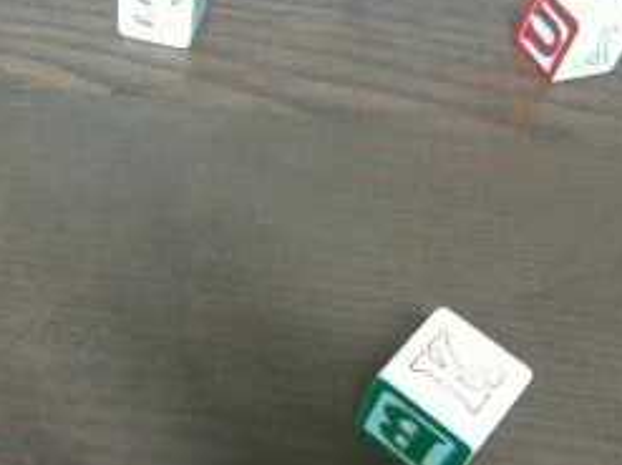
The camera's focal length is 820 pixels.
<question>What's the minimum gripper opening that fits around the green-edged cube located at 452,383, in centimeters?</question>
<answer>2.8 centimeters</answer>
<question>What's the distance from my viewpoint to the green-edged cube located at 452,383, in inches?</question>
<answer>8.1 inches</answer>
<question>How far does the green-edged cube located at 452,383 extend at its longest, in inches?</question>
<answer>1.6 inches</answer>
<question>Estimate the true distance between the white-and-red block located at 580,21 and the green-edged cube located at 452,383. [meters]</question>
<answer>0.178 meters</answer>
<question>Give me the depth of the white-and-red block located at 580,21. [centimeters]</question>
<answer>31.0 centimeters</answer>
